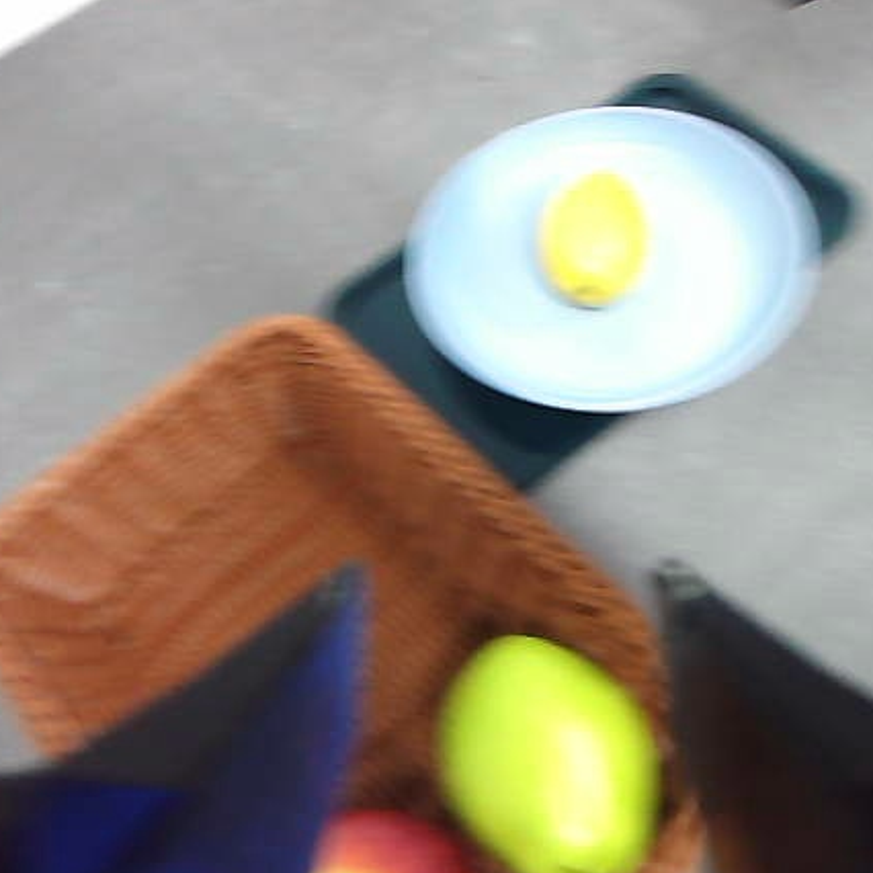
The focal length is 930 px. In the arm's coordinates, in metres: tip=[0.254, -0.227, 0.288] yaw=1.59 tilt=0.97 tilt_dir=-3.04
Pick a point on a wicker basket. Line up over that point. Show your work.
Wicker basket: pixel (281, 464)
Spot straight below the gripper: (596, 845)
Offset right in the picture ≈ -0.149 m
Offset up in the picture ≈ 0.188 m
Picture right, in the arm's axes = (cos(yaw), sin(yaw)) = (cos(1.59), sin(1.59)) = (-0.019, 1.000)
Picture up, in the arm's axes = (-sin(yaw), cos(yaw)) = (-1.000, -0.019)
Move = offset right × picture right + offset up × picture up = -0.149 × (-0.019, 1.000) + 0.188 × (-1.000, -0.019) = (-0.185, -0.153) m
Target = tip + move = (0.254, -0.227) + (-0.185, -0.153) = (0.069, -0.380) m
Distance to move = √((-0.185)² + (-0.153)²) = 0.240 m
Already lined up (within 0.02 m)? 0.240 ≥ 0.02, so no
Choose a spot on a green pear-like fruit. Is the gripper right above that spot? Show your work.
Green pear-like fruit: pixel (550, 763)
Spot straight below the gripper: (596, 845)
Offset right in the picture ≈ -0.013 m
Offset up in the picture ≈ 0.023 m
Picture right, in the arm's axes = (cos(yaw), sin(yaw)) = (cos(1.59), sin(1.59)) = (-0.019, 1.000)
Picture up, in the arm's axes = (-sin(yaw), cos(yaw)) = (-1.000, -0.019)
Move = offset right × picture right + offset up × picture up = -0.013 × (-0.019, 1.000) + 0.023 × (-1.000, -0.019) = (-0.023, -0.013) m
Target = tip + move = (0.254, -0.227) + (-0.023, -0.013) = (0.231, -0.240) m
Distance to move = √((-0.023)² + (-0.013)²) = 0.026 m
Lined up (within 0.02 m)? 0.026 ≥ 0.02, so no
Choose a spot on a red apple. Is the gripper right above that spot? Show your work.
Red apple: pixel (378, 853)
Spot straight below the gripper: (596, 845)
Offset right in the picture ≈ -0.071 m
Offset up in the picture ≈ -0.001 m
Picture right, in the arm's axes = (cos(yaw), sin(yaw)) = (cos(1.59), sin(1.59)) = (-0.019, 1.000)
Picture up, in the arm's axes = (-sin(yaw), cos(yaw)) = (-1.000, -0.019)
Move = offset right × picture right + offset up × picture up = -0.071 × (-0.019, 1.000) + (-0.001) × (-1.000, -0.019) = (0.002, -0.071) m
Target = tip + move = (0.254, -0.227) + (0.002, -0.071) = (0.256, -0.298) m
Distance to move = √(0.002² + (-0.071)²) = 0.071 m
Lined up (within 0.02 m)? 0.071 ≥ 0.02, so no
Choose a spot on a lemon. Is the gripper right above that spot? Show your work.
Lemon: pixel (591, 228)
Spot straight below the gripper: (596, 845)
Offset right in the picture ≈ 0.014 m
Offset up in the picture ≈ 0.281 m
Picture right, in the arm's axes = (cos(yaw), sin(yaw)) = (cos(1.59), sin(1.59)) = (-0.019, 1.000)
Picture up, in the arm's axes = (-sin(yaw), cos(yaw)) = (-1.000, -0.019)
Move = offset right × picture right + offset up × picture up = 0.014 × (-0.019, 1.000) + 0.281 × (-1.000, -0.019) = (-0.281, 0.009) m
Target = tip + move = (0.254, -0.227) + (-0.281, 0.009) = (-0.027, -0.218) m
Distance to move = √((-0.281)² + 0.009²) = 0.281 m
Lined up (within 0.02 m)? 0.281 ≥ 0.02, so no
